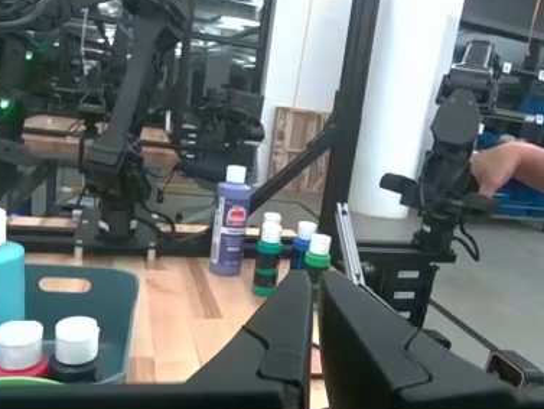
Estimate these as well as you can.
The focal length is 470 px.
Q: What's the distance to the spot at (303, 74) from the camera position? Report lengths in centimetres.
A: 396.8
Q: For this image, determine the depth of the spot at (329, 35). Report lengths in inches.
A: 154.5
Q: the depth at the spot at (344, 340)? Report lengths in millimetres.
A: 81
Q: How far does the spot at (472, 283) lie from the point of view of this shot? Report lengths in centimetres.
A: 312.4
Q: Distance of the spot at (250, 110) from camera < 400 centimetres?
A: yes
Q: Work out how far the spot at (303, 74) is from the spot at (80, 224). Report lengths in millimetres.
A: 3461
